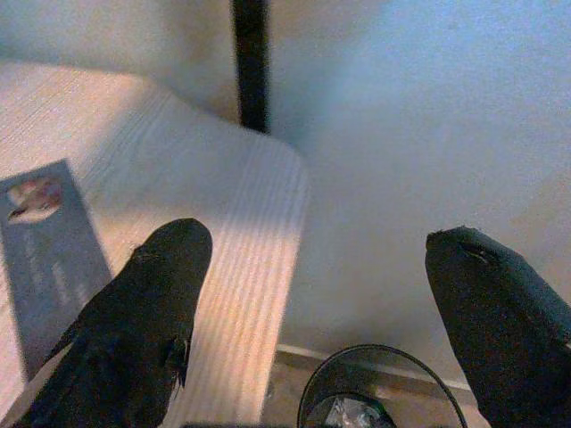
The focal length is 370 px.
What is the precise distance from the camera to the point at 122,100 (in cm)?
24.4

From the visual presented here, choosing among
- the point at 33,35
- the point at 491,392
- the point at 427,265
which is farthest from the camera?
the point at 33,35

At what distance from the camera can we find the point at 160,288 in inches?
2.78

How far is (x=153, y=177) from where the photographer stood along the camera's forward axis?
8.19 inches

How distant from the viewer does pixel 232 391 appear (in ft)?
0.495

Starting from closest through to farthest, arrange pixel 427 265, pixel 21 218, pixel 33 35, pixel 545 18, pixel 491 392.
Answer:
pixel 491 392
pixel 427 265
pixel 21 218
pixel 545 18
pixel 33 35

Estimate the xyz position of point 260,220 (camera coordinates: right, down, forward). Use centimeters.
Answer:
(-1.5, 0.4, 20.2)

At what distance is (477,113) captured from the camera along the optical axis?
284 mm

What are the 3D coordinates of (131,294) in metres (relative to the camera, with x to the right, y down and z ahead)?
(-0.029, 0.015, 0.067)

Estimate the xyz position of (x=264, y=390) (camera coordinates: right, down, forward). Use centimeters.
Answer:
(-1.0, 7.5, 15.4)

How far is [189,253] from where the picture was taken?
0.290 feet

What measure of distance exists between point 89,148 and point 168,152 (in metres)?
0.045

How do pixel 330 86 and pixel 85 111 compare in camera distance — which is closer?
pixel 85 111

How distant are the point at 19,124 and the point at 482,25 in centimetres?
29.9

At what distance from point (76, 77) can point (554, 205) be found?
1.361 ft

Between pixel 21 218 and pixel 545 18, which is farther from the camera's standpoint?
pixel 545 18

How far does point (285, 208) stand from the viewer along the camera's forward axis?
210 millimetres

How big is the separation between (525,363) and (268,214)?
0.502ft

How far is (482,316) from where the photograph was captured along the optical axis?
0.076 metres

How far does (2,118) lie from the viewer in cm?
22.4

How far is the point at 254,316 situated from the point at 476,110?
0.774 feet

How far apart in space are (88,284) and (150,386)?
114mm

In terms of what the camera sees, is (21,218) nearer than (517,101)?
Yes
